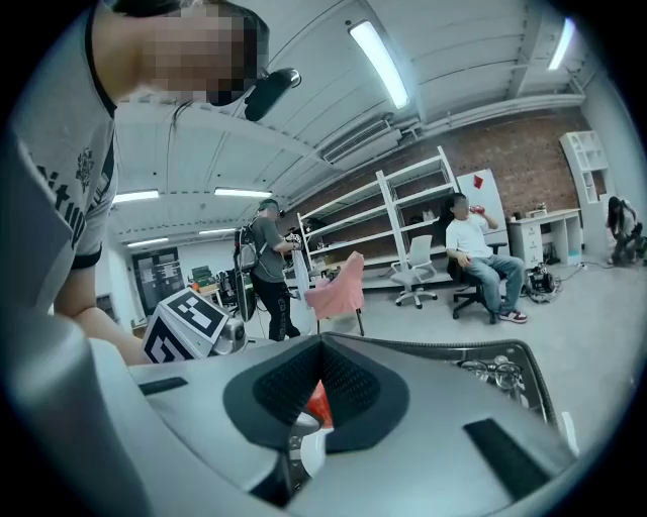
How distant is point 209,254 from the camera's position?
4419mm

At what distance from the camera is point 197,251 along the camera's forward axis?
420.0cm

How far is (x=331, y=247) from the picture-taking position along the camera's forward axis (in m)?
2.725

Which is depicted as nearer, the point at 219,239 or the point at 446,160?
the point at 446,160

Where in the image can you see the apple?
(318,404)

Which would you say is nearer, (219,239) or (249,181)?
(249,181)

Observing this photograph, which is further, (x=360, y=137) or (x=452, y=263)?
(x=360, y=137)

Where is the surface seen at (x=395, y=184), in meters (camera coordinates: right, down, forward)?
(1.169, -1.197, 2.218)

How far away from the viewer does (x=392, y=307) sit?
69.65 inches

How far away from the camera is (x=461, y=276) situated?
1093 mm

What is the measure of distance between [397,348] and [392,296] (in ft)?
6.465

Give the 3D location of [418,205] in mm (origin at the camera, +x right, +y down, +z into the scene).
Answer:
(1500, -834, 2148)

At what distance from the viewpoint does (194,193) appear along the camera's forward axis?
7.314 feet

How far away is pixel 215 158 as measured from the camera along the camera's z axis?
65.86 inches

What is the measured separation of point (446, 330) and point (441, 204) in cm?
185.8

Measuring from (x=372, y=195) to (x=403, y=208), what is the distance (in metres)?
0.598

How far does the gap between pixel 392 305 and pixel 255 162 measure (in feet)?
9.690

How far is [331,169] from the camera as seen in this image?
293.1 cm
